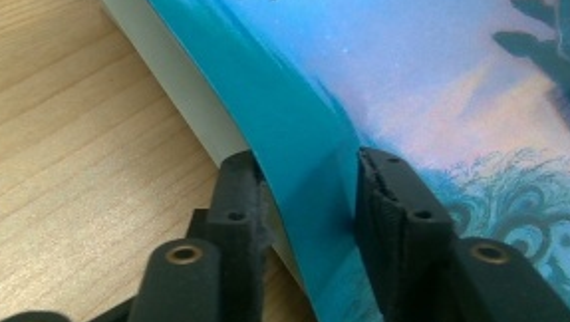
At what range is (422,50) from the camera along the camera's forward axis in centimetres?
17.5

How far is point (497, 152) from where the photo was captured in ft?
0.55

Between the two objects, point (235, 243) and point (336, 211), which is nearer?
point (235, 243)

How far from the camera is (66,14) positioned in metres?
0.15

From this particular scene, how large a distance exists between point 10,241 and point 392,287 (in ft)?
0.35

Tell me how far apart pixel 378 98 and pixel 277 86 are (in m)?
0.06

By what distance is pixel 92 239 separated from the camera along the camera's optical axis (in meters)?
0.13

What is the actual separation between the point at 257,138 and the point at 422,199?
3.9cm

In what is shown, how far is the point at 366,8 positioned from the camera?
6.74 inches

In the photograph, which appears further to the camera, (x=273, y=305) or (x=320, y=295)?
(x=273, y=305)

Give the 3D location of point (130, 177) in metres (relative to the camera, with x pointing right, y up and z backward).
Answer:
(-0.050, -0.005, -0.136)

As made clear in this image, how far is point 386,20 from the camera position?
0.17 meters

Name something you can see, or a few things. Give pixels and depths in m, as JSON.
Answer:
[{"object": "cover", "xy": [441, 42], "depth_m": 0.179}]

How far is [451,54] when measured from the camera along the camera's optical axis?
0.585ft

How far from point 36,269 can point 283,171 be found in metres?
0.08

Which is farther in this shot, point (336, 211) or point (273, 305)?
point (273, 305)

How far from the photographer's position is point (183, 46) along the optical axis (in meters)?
0.10

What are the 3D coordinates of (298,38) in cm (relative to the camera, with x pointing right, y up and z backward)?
(0.5, 4.4, -15.5)
